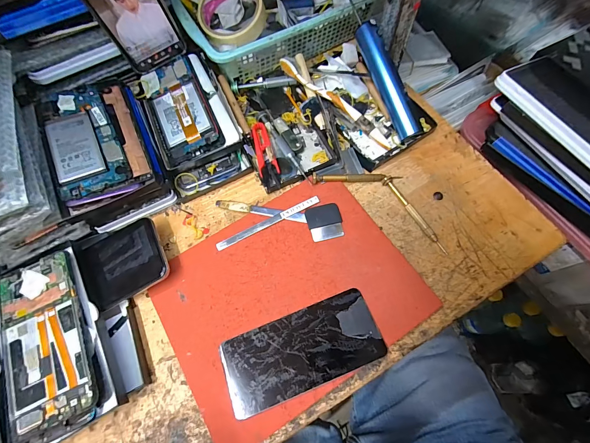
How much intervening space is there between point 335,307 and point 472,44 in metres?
0.607

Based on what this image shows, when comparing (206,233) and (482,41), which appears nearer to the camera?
(206,233)

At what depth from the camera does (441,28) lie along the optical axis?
0.599 m

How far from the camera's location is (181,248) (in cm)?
35.3

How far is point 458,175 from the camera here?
36.7 cm

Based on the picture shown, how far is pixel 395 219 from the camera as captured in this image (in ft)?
1.154

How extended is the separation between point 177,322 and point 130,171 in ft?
0.548

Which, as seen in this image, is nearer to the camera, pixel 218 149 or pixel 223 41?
pixel 218 149

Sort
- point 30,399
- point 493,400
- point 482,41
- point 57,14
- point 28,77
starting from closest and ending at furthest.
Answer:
point 30,399 < point 57,14 < point 28,77 < point 493,400 < point 482,41

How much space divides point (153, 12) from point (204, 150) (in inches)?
6.70

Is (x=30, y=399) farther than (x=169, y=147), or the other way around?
(x=169, y=147)

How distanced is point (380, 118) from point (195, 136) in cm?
24.1

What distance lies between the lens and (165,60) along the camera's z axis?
1.310 feet

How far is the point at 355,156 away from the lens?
0.381 metres

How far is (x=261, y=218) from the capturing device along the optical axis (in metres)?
0.356

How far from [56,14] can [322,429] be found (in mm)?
607

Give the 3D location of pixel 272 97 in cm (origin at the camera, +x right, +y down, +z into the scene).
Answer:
(-3.1, -17.1, 41.6)

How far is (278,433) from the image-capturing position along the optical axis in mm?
278

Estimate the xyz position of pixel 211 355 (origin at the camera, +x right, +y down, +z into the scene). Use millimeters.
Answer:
(-84, 134, 301)

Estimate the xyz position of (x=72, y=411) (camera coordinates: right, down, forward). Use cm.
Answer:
(-19.3, 16.5, 26.1)

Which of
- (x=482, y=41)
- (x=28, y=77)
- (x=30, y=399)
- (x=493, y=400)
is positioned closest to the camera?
(x=30, y=399)

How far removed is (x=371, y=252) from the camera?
334mm

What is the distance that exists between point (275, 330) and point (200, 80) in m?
0.328
